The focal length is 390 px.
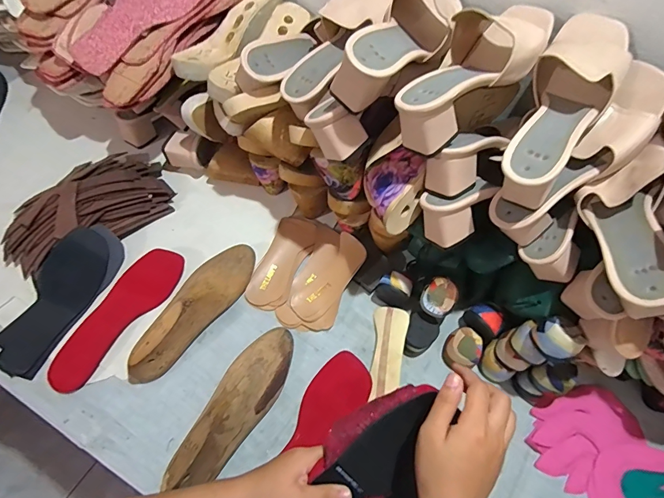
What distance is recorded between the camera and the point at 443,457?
31.4 cm

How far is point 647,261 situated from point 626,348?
129mm

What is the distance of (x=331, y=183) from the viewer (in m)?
0.547

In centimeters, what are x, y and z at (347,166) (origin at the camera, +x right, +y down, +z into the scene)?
(2.1, -11.1, 52.1)

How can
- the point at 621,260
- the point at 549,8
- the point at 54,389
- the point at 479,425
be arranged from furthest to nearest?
the point at 54,389 → the point at 549,8 → the point at 621,260 → the point at 479,425

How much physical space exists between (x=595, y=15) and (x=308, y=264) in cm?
49.5

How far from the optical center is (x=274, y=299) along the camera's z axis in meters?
0.617

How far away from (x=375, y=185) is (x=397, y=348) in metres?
0.240

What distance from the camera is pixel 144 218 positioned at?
662 mm

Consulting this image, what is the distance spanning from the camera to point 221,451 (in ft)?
1.581

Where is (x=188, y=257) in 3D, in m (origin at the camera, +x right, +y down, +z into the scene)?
(-0.233, 0.014, 0.631)

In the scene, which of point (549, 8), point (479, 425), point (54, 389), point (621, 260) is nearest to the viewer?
point (479, 425)

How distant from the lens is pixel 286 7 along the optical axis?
0.637 m

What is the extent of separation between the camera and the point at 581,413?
0.553 m

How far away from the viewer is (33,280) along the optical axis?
59.0 cm

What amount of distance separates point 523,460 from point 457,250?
302 mm

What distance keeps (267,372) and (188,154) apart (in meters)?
0.393

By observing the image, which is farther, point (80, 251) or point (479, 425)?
point (80, 251)

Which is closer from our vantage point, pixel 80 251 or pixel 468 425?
pixel 468 425

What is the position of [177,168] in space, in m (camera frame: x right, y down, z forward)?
(-0.288, -0.151, 0.729)

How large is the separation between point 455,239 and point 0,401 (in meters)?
1.476

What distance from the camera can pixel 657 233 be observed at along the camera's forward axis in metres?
0.390
